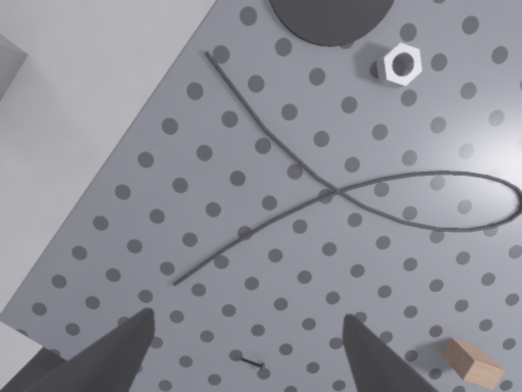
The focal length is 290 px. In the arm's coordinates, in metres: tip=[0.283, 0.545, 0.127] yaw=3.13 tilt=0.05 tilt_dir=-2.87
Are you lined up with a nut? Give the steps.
Nut: pixel (409, 63)
Where the gripper would land: (251, 205)
Offset right in the picture ≈ 0.116 m
Offset up in the picture ≈ 0.111 m
Picture right, in the arm's axes = (cos(yaw), sin(yaw)) = (cos(3.13), sin(3.13)) = (-1.000, 0.012)
Picture up, in the arm's axes = (-sin(yaw), cos(yaw)) = (-0.012, -1.000)
Move = offset right · picture right + offset up · picture up = 0.116 · (-1.000, 0.012) + 0.111 · (-0.012, -1.000) = (-0.117, -0.110) m
Target = tip + move = (0.283, 0.545) + (-0.117, -0.110) = (0.166, 0.435) m
Distance to move = √((-0.117)² + (-0.110)²) = 0.161 m
Lined up (within 0.02 m)? 0.161 ≥ 0.02, so no
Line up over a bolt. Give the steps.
Bolt: pixel (254, 363)
Where the gripper would land: (251, 205)
Offset right in the picture ≈ 0.005 m
Offset up in the picture ≈ -0.149 m
Picture right, in the arm's axes = (cos(yaw), sin(yaw)) = (cos(3.13), sin(3.13)) = (-1.000, 0.012)
Picture up, in the arm's axes = (-sin(yaw), cos(yaw)) = (-0.012, -1.000)
Move = offset right · picture right + offset up · picture up = 0.005 · (-1.000, 0.012) + (-0.149) · (-0.012, -1.000) = (-0.003, 0.149) m
Target = tip + move = (0.283, 0.545) + (-0.003, 0.149) = (0.280, 0.694) m
Distance to move = √((-0.003)² + 0.149²) = 0.149 m
Lined up before the move (within 0.02 m)? 0.149 ≥ 0.02, so no
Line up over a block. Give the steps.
Block: pixel (472, 363)
Where the gripper would land: (251, 205)
Offset right in the picture ≈ 0.189 m
Offset up in the picture ≈ -0.128 m
Picture right, in the arm's axes = (cos(yaw), sin(yaw)) = (cos(3.13), sin(3.13)) = (-1.000, 0.012)
Picture up, in the arm's axes = (-sin(yaw), cos(yaw)) = (-0.012, -1.000)
Move = offset right · picture right + offset up · picture up = 0.189 · (-1.000, 0.012) + (-0.128) · (-0.012, -1.000) = (-0.187, 0.130) m
Target = tip + move = (0.283, 0.545) + (-0.187, 0.130) = (0.096, 0.675) m
Distance to move = √((-0.187)² + 0.130²) = 0.228 m
Lined up before the move (within 0.02 m)? 0.228 ≥ 0.02, so no
